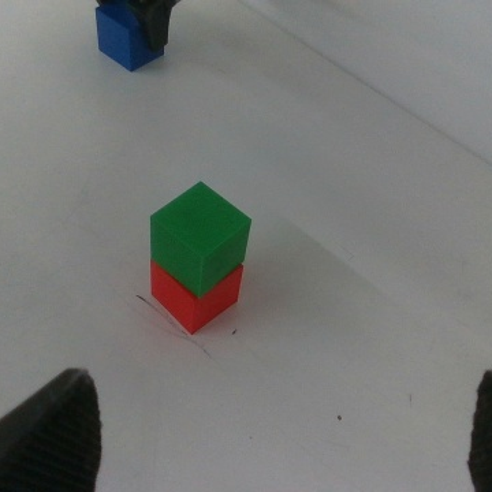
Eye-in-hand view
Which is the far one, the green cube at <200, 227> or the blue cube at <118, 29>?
The blue cube
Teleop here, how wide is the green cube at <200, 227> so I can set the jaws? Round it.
0.07 metres
